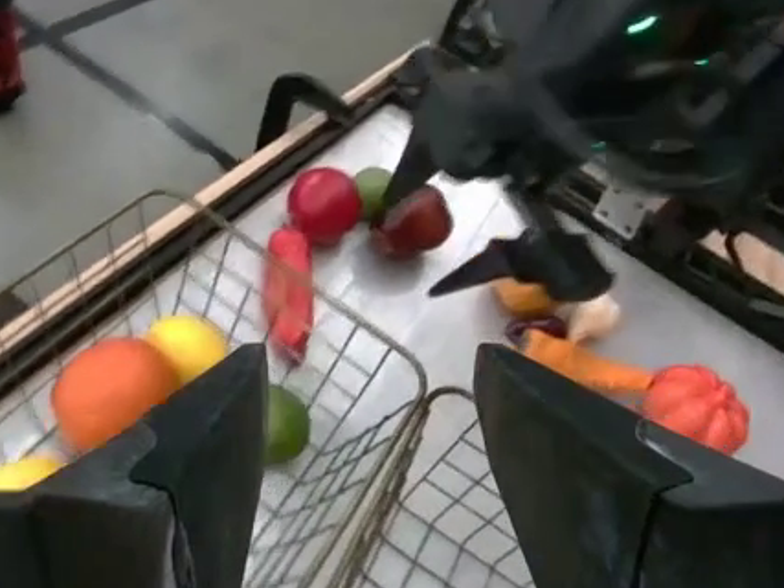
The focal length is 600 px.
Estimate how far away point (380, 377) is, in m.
0.50
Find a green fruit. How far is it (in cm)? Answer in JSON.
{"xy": [289, 423], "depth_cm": 41.3}
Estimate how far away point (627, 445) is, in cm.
6.7
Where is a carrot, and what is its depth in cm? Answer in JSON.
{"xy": [599, 373], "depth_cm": 52.4}
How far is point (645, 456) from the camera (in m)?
0.06
